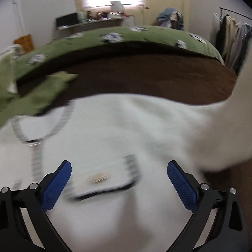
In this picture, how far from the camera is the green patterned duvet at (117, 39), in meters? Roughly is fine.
0.45 m.

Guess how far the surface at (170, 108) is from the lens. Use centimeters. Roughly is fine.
24 cm.

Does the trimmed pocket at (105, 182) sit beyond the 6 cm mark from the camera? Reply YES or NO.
YES.

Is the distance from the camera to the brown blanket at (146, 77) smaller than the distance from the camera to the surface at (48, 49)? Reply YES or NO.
YES.

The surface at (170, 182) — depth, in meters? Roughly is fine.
0.14 m.

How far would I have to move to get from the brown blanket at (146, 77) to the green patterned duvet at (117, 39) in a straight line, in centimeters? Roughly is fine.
28 cm.

